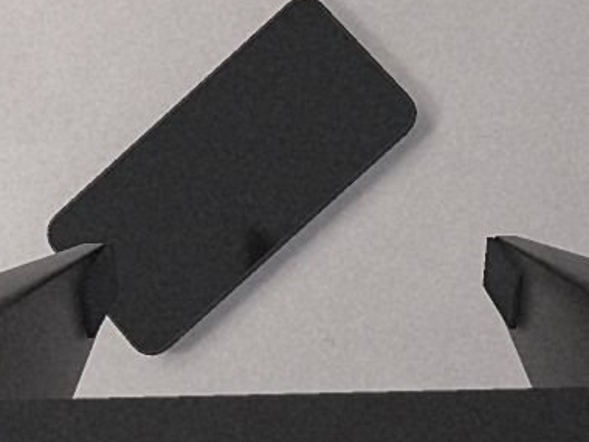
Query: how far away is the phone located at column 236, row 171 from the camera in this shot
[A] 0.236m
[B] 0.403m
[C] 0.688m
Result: A
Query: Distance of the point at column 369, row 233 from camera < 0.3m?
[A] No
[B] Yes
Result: B
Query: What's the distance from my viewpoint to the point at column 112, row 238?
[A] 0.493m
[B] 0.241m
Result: B
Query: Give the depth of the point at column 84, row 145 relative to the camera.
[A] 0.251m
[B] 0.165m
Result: A
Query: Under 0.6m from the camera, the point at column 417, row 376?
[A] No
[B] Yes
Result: B
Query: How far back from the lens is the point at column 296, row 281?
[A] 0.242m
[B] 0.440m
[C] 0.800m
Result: A
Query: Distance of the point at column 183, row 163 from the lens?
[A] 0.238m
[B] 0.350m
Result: A
